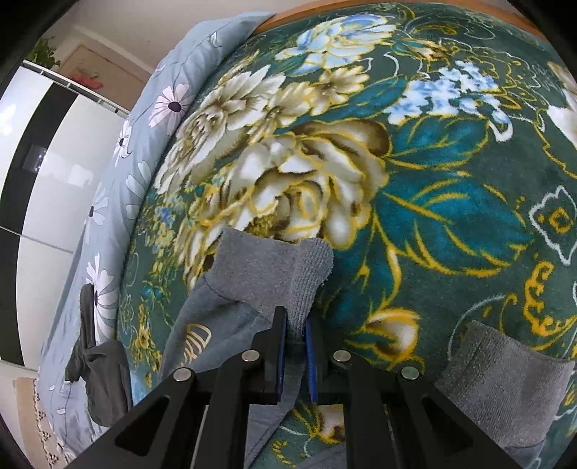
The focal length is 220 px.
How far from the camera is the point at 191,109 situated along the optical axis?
1.215 ft

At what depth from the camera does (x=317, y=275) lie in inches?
4.79

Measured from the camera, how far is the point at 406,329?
0.356 feet

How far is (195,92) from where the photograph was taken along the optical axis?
0.37 metres

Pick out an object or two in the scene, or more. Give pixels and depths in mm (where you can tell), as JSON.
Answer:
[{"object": "white-and-black wardrobe", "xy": [36, 162]}, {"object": "floral blanket", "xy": [433, 180], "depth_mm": 117}]

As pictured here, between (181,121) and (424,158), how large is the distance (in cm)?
47.6

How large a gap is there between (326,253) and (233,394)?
0.10 meters

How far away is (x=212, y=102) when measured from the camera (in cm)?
31.9

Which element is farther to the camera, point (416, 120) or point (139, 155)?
point (139, 155)

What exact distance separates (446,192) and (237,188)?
18.4 centimetres

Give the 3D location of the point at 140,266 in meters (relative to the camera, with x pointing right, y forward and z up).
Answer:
(-0.251, 0.304, -0.020)

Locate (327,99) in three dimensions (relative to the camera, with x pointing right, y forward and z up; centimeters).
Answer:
(3.5, 17.9, 15.4)

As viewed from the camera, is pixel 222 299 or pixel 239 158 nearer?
pixel 222 299

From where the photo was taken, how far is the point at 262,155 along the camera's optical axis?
0.20 m

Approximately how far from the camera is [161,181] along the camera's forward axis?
33.5cm

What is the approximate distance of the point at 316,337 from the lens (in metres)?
0.08

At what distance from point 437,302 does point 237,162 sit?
8.86 inches

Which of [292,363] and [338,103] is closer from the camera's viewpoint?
[292,363]
